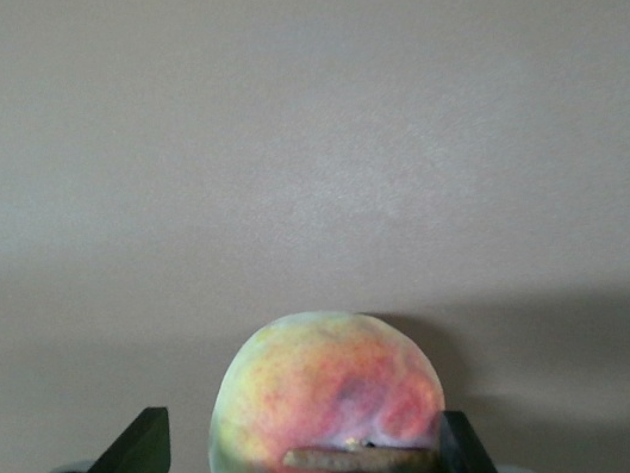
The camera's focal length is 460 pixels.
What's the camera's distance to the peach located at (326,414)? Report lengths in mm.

130 millimetres

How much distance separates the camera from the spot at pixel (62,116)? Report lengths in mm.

253 millimetres

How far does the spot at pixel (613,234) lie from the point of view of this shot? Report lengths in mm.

161 millimetres

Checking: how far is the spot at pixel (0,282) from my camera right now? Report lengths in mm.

268 millimetres

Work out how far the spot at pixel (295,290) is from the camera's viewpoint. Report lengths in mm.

204 millimetres

